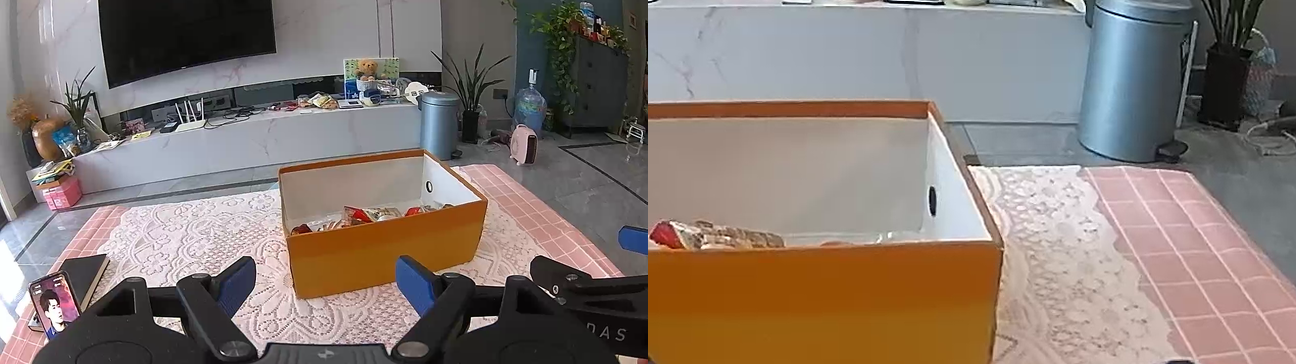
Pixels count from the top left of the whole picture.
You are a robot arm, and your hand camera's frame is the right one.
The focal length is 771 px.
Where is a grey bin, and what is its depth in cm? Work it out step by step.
Position in the image: (1132, 68)
Opposite edges: (1084, 70), (1184, 76)
Apparent span = sqrt((1184 - 1084)^2 + (76 - 70)^2) = 100 px
Actual span ≈ 24.0 cm
Depth = focal length * actual span / apparent span = 771 * 24.0 / 100 = 185.0 cm
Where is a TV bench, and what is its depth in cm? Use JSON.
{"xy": [678, 68], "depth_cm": 182.5}
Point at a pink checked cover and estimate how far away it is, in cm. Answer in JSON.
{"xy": [1208, 272], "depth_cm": 59.4}
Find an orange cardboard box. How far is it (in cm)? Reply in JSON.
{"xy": [729, 323], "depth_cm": 38.9}
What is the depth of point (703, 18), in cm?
177.8
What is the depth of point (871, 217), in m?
0.606
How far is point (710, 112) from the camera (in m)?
0.558
